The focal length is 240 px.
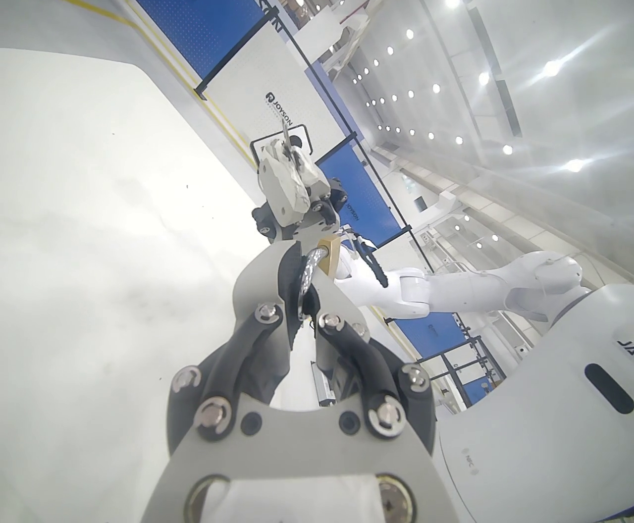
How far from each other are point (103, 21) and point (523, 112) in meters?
6.292

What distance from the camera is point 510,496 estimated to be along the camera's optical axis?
0.971ft

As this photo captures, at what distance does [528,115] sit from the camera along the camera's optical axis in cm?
405.2

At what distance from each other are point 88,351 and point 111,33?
9.225 ft

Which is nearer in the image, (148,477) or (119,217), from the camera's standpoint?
(148,477)

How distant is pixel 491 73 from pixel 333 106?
396.9 centimetres

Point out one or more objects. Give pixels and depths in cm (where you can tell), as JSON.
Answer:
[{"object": "tabletop", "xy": [99, 223], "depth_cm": 26.1}, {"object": "key", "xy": [286, 133]}]

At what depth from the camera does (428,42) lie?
181.82 inches

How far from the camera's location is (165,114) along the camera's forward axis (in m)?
0.507

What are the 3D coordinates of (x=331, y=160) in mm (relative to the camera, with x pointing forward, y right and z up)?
(2958, 301, 1272)

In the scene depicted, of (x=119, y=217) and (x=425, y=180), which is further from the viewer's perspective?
(x=425, y=180)

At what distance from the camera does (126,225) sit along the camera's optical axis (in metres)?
0.291

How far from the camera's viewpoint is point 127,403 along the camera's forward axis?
7.84 inches

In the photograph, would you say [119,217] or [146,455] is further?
[119,217]

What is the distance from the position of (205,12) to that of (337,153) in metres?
1.979

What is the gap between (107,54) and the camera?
1521 mm

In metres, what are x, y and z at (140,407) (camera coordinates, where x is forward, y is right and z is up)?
(0.206, -0.153, -0.133)

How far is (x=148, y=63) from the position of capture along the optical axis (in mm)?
2008
